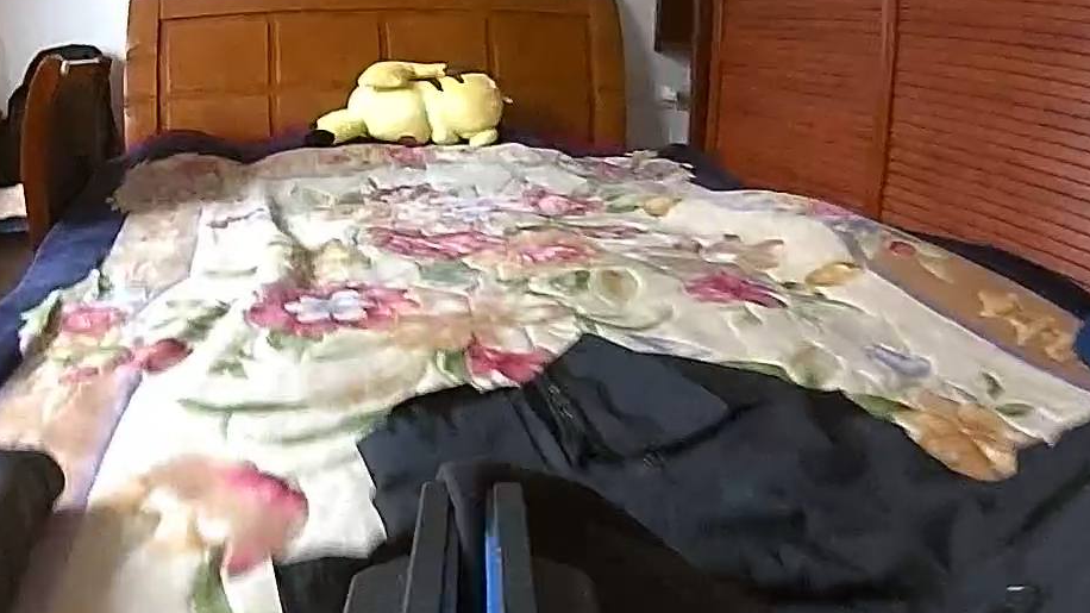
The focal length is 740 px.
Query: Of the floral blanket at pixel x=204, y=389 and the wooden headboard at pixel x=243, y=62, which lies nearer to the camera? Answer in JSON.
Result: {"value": "floral blanket"}
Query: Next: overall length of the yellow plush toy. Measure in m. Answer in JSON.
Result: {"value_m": 0.36}
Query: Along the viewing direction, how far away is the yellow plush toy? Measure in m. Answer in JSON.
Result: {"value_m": 1.63}
